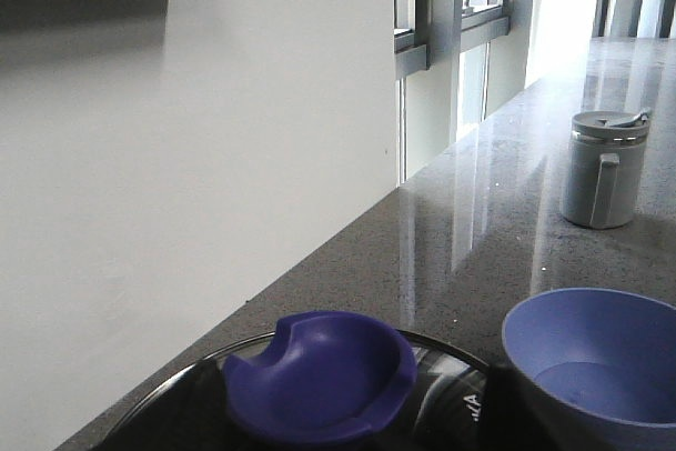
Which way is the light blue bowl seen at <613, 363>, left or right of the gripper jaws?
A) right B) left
A)

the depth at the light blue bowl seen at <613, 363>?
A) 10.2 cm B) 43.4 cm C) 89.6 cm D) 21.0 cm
B)

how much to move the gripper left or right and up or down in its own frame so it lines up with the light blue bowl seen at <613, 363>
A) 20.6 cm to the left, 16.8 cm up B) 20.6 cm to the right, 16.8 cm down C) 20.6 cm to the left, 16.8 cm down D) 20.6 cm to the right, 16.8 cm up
B)

